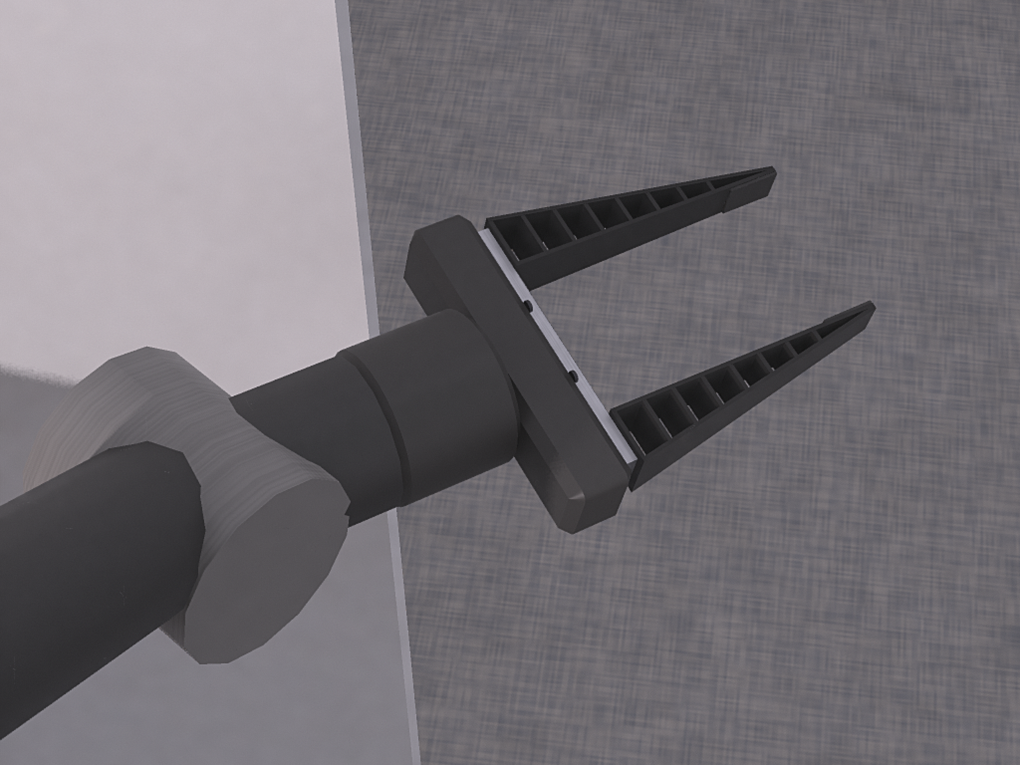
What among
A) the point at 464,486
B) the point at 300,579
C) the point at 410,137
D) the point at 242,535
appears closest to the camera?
the point at 242,535

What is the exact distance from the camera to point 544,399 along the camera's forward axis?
747mm

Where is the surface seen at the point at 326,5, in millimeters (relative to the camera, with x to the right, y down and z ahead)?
(-70, -144, 783)

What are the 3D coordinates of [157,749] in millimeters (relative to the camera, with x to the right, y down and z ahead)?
(-225, 234, 1312)

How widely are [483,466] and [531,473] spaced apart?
1.9 centimetres

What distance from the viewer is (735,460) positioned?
1.89 m

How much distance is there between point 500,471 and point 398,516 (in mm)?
104

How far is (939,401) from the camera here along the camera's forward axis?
6.328 feet

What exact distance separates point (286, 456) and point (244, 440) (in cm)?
1.5

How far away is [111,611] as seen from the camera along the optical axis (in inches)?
24.37

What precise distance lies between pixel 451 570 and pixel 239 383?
855mm

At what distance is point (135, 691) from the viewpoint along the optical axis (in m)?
1.25

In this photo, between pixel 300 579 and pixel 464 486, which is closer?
pixel 300 579

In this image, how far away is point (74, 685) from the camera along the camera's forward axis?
0.61m

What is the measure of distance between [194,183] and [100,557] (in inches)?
11.42

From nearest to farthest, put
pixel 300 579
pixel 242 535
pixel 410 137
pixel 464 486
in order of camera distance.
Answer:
1. pixel 242 535
2. pixel 300 579
3. pixel 464 486
4. pixel 410 137

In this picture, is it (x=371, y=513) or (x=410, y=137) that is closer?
(x=371, y=513)

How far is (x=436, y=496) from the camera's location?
186.9 cm

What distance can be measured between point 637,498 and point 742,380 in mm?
1099

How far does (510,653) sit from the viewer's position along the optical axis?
1.77 m

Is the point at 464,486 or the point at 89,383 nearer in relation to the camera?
the point at 89,383

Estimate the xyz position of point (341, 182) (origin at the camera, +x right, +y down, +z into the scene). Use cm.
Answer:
(-7.1, -8.4, 86.1)

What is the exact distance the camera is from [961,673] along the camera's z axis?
1752 millimetres
